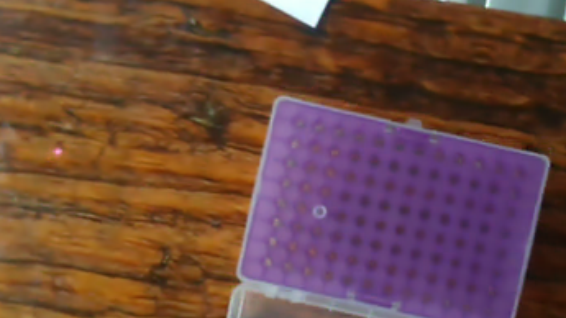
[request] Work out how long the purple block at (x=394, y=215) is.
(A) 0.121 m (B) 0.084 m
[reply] A
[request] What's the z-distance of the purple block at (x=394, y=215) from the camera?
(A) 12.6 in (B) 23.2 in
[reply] A
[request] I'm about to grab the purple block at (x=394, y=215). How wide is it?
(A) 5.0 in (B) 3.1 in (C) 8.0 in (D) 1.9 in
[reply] B
